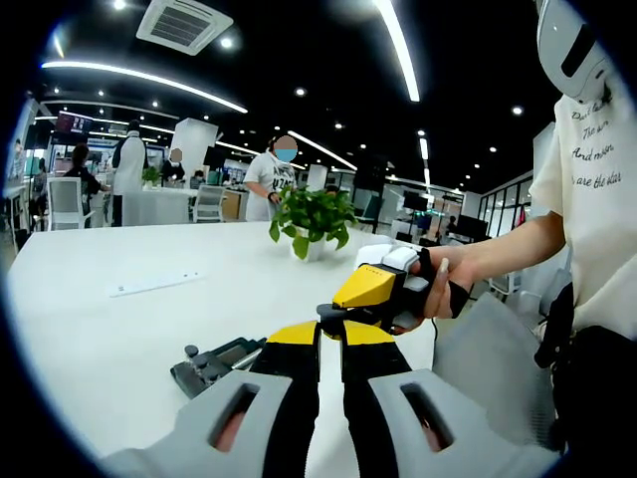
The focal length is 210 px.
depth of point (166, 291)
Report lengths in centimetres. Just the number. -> 36.9
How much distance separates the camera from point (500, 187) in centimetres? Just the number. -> 420.6
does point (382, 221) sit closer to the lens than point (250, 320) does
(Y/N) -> N
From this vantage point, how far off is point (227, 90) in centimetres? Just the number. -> 286.8
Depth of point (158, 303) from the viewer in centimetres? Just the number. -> 31.7
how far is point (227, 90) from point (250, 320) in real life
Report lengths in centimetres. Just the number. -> 405.5
